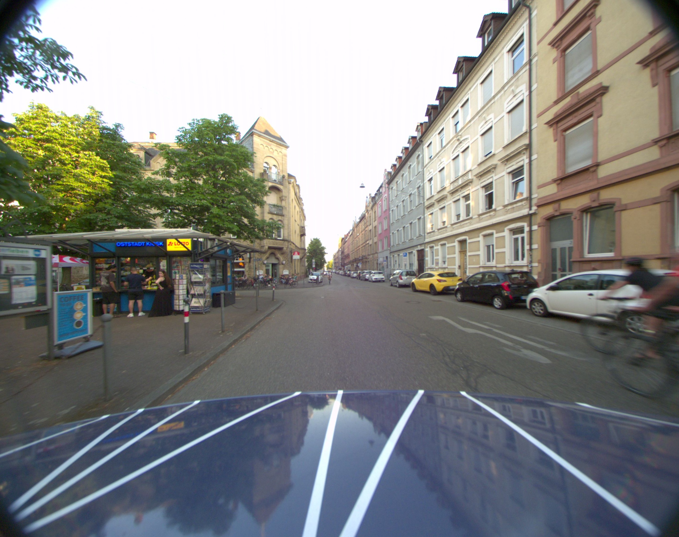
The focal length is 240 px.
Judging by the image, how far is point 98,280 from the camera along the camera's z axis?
25.4 feet

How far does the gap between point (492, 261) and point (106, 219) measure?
2239cm

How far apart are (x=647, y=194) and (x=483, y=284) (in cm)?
573

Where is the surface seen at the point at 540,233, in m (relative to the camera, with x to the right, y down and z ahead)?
(10.07, -1.90, 12.00)

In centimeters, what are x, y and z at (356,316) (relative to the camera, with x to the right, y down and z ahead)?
(58, 161, 861)

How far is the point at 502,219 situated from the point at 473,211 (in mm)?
3011

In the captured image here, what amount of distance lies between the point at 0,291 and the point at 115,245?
5809 mm

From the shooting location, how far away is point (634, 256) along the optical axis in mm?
8358

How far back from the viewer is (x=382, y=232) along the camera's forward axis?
4431 centimetres

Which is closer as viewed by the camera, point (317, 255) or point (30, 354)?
point (30, 354)

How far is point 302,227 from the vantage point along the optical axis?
132 ft

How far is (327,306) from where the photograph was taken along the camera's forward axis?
437 inches

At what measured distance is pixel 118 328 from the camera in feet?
23.3

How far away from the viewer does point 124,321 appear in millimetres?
7914

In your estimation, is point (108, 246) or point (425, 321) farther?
point (108, 246)

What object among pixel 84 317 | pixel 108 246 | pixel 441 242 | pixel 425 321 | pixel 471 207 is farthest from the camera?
pixel 441 242

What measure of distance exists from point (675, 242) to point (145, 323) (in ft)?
55.8

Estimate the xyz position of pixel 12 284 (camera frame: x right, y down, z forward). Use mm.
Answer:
(-5018, 200, 3640)

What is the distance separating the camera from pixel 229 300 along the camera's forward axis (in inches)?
404

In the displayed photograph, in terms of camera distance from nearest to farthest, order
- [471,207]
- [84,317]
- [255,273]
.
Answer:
[84,317] → [471,207] → [255,273]

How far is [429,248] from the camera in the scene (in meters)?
24.8

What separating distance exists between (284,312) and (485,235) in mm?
14256

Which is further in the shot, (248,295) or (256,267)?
(256,267)
